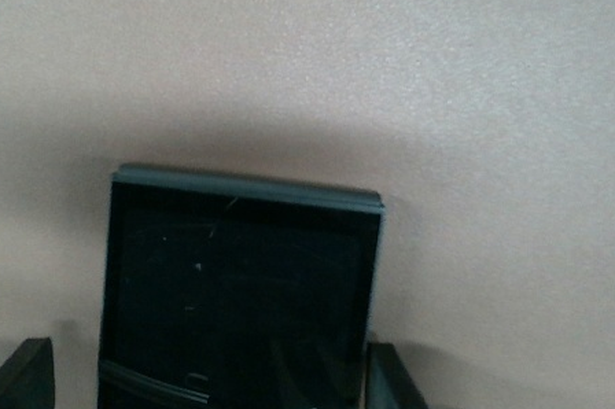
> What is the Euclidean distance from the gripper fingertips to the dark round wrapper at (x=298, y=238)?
no dark round wrapper visible
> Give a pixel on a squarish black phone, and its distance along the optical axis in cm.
(x=238, y=297), 13.8 cm
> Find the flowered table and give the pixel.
flowered table not visible
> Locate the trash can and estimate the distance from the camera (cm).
not in the image
